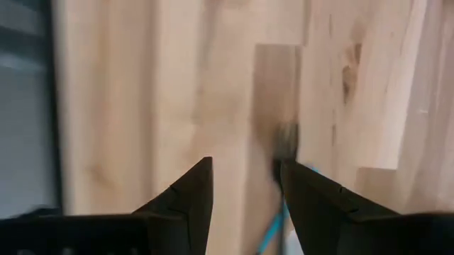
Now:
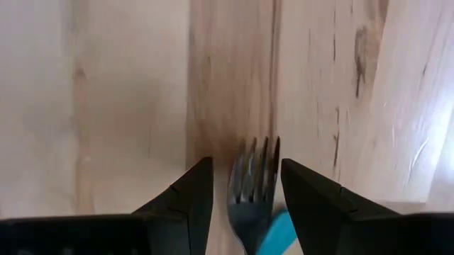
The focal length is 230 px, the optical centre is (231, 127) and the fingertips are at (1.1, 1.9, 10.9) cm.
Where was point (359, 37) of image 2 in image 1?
[344, 72]
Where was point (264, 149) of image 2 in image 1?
[291, 130]
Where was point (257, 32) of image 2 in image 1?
[288, 70]
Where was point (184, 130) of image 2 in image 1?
[249, 118]
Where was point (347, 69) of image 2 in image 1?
[338, 88]
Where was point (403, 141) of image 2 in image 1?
[377, 133]
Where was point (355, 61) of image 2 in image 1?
[343, 84]
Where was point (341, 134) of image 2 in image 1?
[337, 126]
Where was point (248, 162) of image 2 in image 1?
[281, 137]
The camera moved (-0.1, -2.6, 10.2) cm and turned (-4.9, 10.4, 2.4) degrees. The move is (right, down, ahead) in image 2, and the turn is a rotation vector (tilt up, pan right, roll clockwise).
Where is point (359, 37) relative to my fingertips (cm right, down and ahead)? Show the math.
In image 1: (344, 72)
Lens distortion: small
Corrected for the turn = (344, 72) rotated by (4.9, -10.4, -2.4) degrees = (295, 52)
Disparity in x = 295 - 359 = -64 px
Pixels from centre = 295 - 231 = 64 px
Depth = (focal length * move right - pixels from centre * move ahead) / disparity = (230 * (-0.1) - 64 * 10.2) / (-64) = (-23 - 652.8) / (-64) = -675.8 / (-64) = 10.6 cm
Right of the camera = (x - centre x) * depth / focal length = (359 - 231) * 10.6 / 230 = 5.9 cm
Down from the camera = (y - centre y) * depth / focal length = (37 - 127) * 10.6 / 230 = -4.1 cm
Offset = (right, down, depth) - fingertips = (5.9, -4.1, 10.6) - (1.1, 1.9, 10.9) = (4.8, -6.0, -0.3) cm
Between the fingers? no
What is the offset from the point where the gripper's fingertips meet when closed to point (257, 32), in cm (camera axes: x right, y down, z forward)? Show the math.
In image 1: (288, 70)
Lens distortion: small, but the parallax is too slight for a reliable depth
Depth by eye ~ 10.4 cm
Right of the camera = (x - centre x) * depth / focal length = (257 - 231) * 10.4 / 230 = 1.2 cm
Down from the camera = (y - centre y) * depth / focal length = (32 - 127) * 10.4 / 230 = -4.3 cm
Offset = (right, down, depth) - fingertips = (1.2, -4.3, 10.4) - (1.1, 1.9, 10.9) = (0.1, -6.2, -0.5) cm
Between the fingers? no
